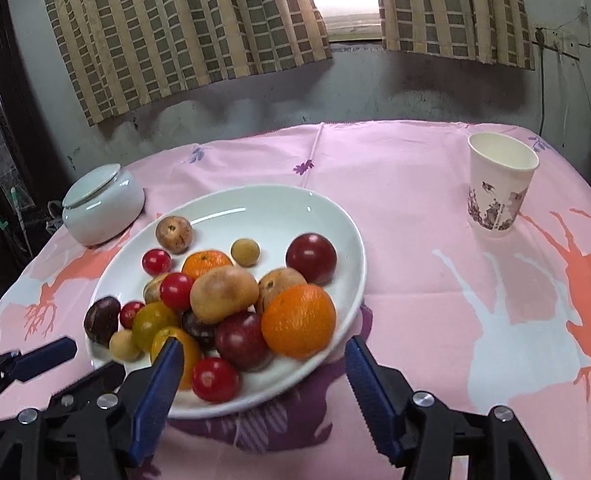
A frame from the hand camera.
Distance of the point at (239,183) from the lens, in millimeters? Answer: Somewhere near 385 mm.
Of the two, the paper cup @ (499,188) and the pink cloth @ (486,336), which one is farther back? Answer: The paper cup.
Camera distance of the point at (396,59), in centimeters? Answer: I'd say 73.5 cm.
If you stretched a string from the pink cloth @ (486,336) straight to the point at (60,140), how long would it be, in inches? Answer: They're about 63.8 in apart.
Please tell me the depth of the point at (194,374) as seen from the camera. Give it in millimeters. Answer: 156 mm or so.
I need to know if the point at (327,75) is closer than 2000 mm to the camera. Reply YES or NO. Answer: YES
